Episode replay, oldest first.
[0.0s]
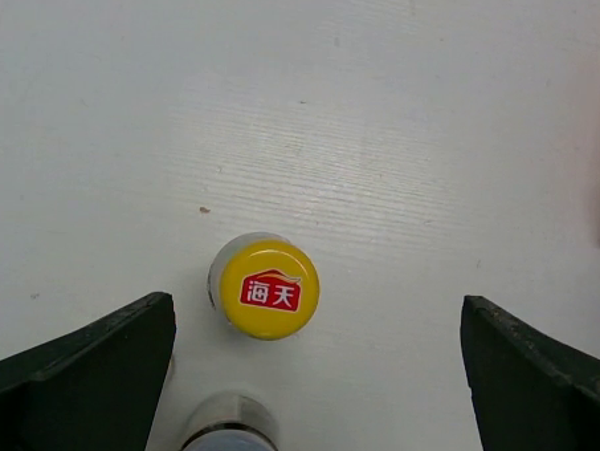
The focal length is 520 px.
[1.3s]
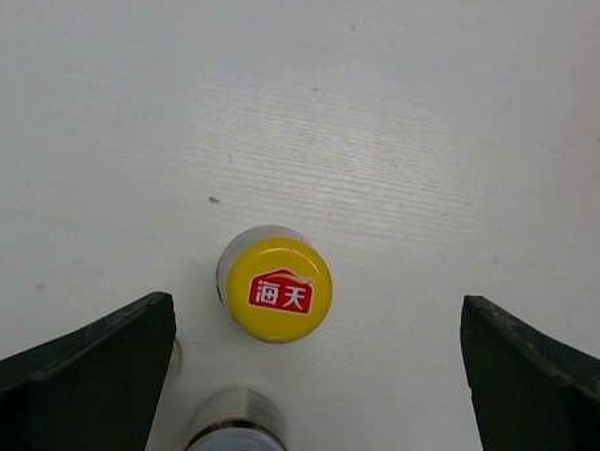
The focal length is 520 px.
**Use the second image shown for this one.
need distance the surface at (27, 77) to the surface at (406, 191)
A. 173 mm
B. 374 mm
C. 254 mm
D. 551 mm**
C

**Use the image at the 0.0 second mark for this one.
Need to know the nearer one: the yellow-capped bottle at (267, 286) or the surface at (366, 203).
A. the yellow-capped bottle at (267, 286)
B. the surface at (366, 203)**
A

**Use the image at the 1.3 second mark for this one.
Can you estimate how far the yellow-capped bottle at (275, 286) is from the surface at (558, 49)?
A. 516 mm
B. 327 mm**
B

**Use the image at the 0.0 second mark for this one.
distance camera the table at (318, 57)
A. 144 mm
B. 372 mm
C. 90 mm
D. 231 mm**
B

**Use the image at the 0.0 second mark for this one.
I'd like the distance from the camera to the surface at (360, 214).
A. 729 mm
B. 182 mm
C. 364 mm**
C

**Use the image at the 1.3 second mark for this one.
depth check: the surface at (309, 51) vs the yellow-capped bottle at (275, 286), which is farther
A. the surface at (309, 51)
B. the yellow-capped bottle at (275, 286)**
A

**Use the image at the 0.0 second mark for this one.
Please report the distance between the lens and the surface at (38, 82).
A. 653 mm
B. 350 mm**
B

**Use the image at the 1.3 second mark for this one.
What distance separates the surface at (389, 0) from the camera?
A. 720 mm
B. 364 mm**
B

